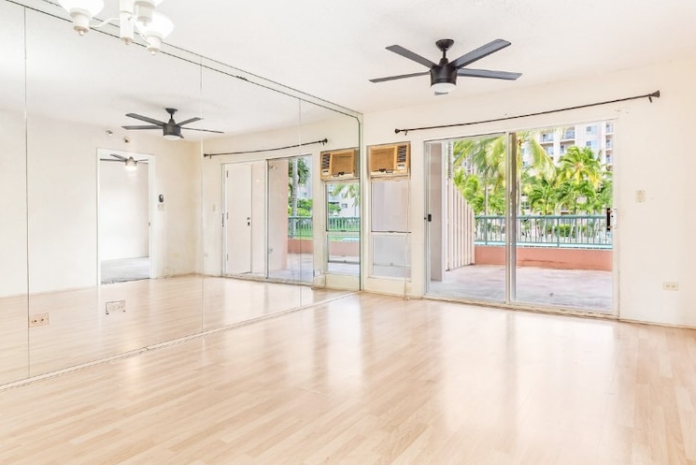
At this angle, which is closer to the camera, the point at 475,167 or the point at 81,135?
the point at 81,135

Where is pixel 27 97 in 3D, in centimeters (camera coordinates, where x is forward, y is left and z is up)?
(309, 240, 101)

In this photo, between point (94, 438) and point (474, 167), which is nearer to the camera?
point (94, 438)

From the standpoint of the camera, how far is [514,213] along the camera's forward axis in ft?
17.1

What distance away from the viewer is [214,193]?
4.60 m

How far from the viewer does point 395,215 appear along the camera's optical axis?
6.26m

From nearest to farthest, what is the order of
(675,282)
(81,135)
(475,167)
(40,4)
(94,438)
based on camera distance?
(94,438) < (40,4) < (81,135) < (675,282) < (475,167)

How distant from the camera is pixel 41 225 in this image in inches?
126

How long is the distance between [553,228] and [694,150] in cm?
455

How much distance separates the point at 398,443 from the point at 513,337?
2292 mm

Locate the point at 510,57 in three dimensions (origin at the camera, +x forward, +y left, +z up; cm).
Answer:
(408, -162, 175)

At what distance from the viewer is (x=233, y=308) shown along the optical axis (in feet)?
15.6

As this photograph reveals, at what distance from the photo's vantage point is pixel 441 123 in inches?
224

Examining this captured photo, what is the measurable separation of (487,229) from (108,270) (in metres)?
7.56

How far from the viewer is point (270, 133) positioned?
17.6ft

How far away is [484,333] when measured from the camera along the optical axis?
4.15 meters

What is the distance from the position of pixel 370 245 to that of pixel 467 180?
3.88m

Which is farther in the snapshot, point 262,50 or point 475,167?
point 475,167

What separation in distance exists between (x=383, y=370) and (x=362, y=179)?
3737 mm

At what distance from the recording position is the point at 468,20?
3.27 metres

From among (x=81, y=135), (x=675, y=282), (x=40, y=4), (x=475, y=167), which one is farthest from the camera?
(x=475, y=167)

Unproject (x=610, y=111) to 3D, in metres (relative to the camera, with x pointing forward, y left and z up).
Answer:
(4.58, -2.92, 1.35)

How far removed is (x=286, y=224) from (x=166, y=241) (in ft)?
5.87
